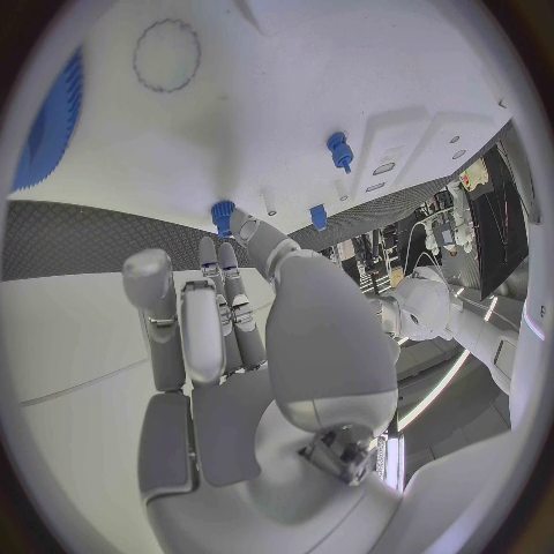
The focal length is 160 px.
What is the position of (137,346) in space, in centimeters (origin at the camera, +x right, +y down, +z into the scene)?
(-77.0, 32.3, 66.3)

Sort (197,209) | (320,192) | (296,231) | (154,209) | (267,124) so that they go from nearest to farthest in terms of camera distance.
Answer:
(267,124) → (154,209) → (197,209) → (320,192) → (296,231)

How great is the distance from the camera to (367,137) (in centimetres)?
8.1

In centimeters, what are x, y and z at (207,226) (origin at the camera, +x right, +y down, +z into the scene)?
(-6.5, -4.0, 14.5)

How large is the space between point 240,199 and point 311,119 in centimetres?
7.6

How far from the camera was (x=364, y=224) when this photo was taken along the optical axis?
37.1 cm

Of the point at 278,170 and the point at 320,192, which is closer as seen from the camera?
the point at 278,170

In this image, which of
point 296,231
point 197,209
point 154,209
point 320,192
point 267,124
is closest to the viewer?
point 267,124

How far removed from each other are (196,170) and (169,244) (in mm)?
111

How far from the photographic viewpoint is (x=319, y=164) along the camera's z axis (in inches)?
4.27

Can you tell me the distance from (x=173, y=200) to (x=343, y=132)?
122 millimetres

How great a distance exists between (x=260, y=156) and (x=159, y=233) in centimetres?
11.8

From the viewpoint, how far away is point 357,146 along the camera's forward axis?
9.2 cm

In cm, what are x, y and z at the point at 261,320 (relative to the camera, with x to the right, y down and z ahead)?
(-7.7, 26.1, 114.2)

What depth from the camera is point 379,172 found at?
0.395ft

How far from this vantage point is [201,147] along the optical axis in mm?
65

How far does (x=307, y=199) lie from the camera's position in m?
0.161

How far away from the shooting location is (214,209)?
119 mm

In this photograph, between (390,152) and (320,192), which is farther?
(320,192)

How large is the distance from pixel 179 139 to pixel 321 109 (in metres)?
0.074

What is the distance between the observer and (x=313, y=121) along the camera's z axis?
2.75 inches

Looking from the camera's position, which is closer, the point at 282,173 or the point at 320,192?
the point at 282,173

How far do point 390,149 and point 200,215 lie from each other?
168mm
